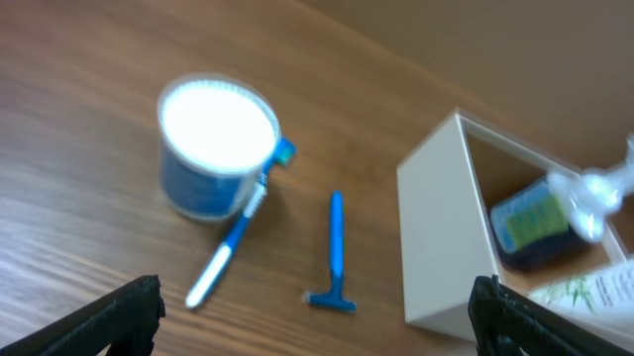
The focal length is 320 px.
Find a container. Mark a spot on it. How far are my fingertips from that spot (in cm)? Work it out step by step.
Where the fingertips would meet: at (314, 292), depth ≈ 9.5 cm
Container: at (219, 125), depth ≈ 21.9 cm
Ahead = object depth - fingertip depth = 21.9 - 9.5 = 12.4 cm
Right of the fingertips ≈ -6.6 cm
Down from the fingertips ≈ -7.0 cm
Distance = √(ahead² + right² + down²) = √(12.4² + (-6.6)² + (-7.0)²) = 15.7 cm
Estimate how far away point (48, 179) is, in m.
0.227
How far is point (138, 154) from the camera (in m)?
0.267
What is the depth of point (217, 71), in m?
0.362
